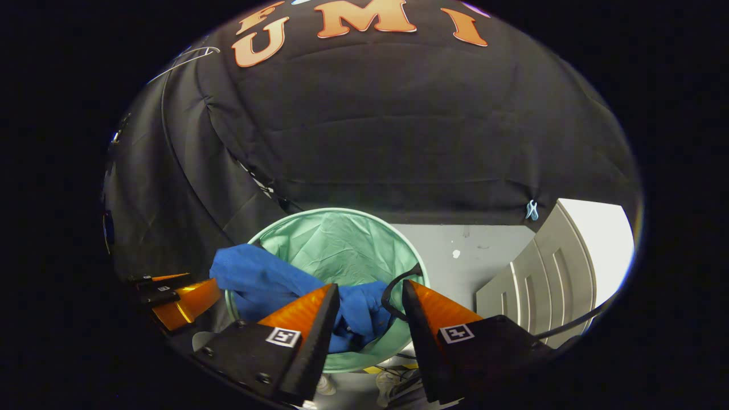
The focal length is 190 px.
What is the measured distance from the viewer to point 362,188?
36.94 inches

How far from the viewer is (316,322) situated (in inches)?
3.68

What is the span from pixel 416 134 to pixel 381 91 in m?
0.242

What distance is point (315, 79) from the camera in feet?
1.634

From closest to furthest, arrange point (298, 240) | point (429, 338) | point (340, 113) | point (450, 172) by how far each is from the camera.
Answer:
point (429, 338) → point (298, 240) → point (340, 113) → point (450, 172)

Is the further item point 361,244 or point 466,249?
point 466,249

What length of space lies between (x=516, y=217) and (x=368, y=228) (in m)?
1.095

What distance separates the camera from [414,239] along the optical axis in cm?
105.7

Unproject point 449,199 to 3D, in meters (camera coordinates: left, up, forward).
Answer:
(-0.451, 0.060, 0.926)

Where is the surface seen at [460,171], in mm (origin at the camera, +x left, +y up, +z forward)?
(-448, 207, 773)

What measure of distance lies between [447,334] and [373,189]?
89.5cm

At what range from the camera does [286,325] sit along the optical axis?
85mm

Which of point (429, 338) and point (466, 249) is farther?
point (466, 249)

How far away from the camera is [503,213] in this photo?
0.923 m

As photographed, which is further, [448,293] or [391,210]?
[391,210]

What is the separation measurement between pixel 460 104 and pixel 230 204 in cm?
119.6

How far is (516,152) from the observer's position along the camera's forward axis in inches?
23.90

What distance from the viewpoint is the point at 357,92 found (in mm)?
548

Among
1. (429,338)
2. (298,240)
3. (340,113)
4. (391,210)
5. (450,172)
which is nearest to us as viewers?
(429,338)

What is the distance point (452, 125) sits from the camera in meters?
0.605

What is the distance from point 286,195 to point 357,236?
2.310ft

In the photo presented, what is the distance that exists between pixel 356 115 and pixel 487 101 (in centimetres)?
54.4

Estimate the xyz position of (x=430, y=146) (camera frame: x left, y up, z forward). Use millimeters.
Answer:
(-273, 302, 701)
